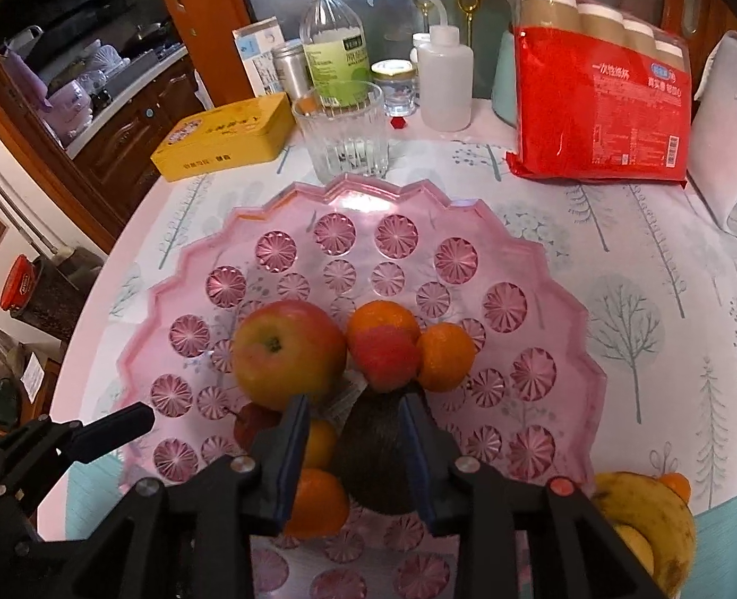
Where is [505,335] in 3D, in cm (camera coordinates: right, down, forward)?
(8.0, 2.0, 17.8)

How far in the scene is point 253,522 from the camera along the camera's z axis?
60 mm

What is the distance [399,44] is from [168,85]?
1.296 m

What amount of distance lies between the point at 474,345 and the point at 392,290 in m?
0.072

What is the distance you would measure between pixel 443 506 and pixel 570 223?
0.940 ft

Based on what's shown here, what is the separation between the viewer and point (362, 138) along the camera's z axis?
0.267 meters

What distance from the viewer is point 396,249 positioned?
0.216 meters

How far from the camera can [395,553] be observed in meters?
0.131

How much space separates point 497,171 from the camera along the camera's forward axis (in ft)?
0.981

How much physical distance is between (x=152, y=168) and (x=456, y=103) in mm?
1282

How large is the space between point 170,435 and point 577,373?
234 mm

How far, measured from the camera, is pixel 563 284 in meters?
0.229

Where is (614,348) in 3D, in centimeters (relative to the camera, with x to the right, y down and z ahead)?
(19.3, 3.5, 19.8)

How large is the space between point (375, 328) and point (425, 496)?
0.096 m

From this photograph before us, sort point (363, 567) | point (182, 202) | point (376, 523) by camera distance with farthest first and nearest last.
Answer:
1. point (182, 202)
2. point (376, 523)
3. point (363, 567)

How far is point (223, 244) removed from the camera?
20.9 cm

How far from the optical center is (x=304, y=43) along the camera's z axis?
285 millimetres

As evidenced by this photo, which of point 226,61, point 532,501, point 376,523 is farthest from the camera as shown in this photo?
point 226,61

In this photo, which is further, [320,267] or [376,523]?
[320,267]

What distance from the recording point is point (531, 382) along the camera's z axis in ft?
0.515

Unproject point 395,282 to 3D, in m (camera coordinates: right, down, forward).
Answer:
(0.018, -0.011, 0.220)

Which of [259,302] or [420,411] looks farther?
[259,302]

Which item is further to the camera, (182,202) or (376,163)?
(182,202)
